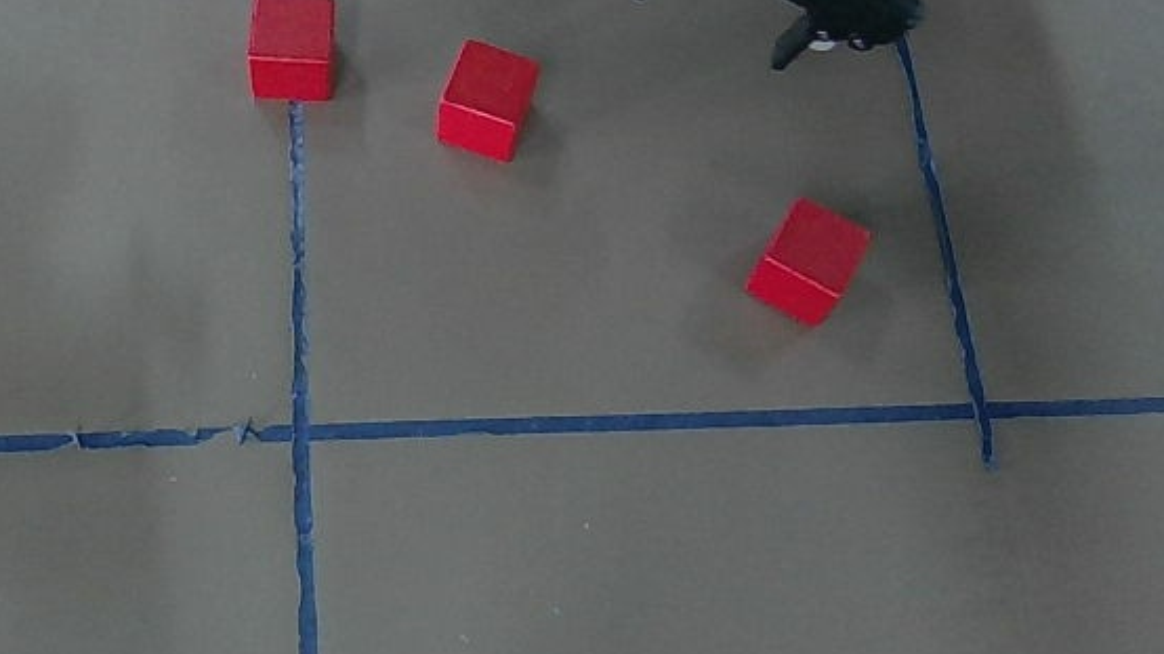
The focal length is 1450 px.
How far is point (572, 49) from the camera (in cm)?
95.2
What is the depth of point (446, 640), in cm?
78.8
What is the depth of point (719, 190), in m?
0.913
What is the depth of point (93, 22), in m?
0.941
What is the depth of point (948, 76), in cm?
96.0
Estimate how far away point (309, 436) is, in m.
0.833
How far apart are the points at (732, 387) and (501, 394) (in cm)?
13.7
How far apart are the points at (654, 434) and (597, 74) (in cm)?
24.2
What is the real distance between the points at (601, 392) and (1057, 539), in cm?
27.1
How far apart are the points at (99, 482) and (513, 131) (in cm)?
32.3
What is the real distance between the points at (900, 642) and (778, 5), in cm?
41.8
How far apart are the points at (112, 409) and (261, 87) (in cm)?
22.1
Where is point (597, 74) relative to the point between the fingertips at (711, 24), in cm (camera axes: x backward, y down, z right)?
-11.2, 1.5, -5.0
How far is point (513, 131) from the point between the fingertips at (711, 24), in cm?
13.6
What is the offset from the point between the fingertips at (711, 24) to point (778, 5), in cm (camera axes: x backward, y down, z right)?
-14.2, -3.6, 7.5
